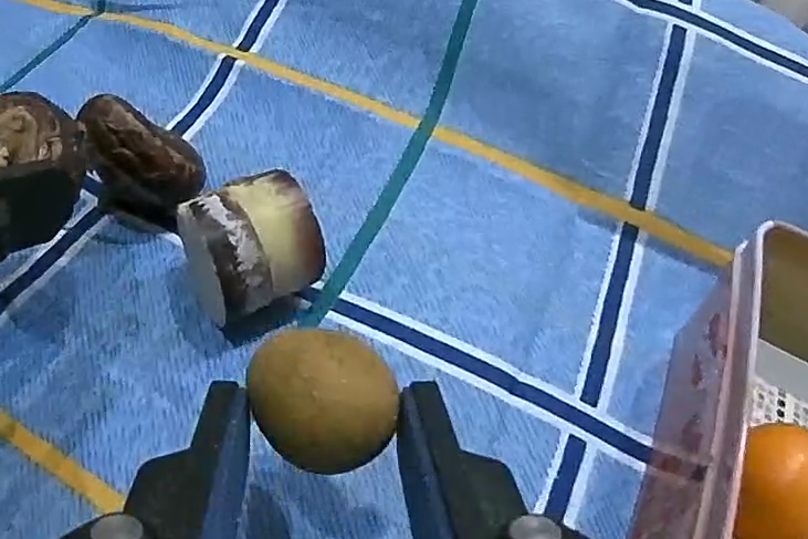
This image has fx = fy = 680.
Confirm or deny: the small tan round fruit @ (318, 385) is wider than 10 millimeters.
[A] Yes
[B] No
[A]
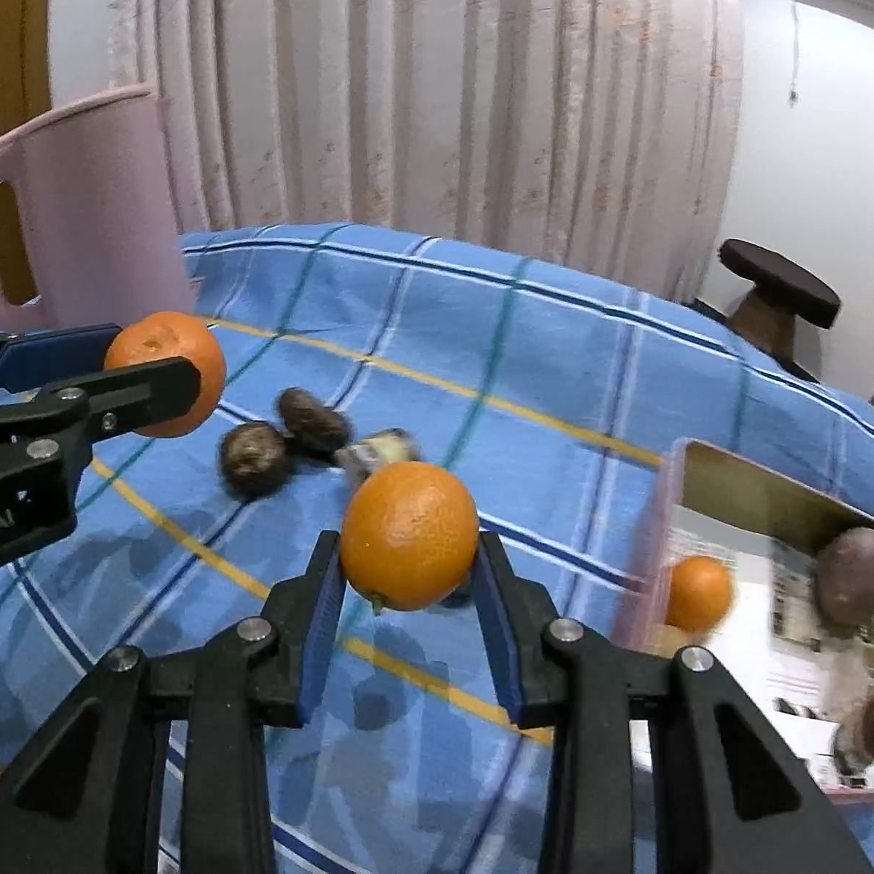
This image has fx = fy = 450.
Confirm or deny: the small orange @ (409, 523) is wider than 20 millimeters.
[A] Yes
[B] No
[A]
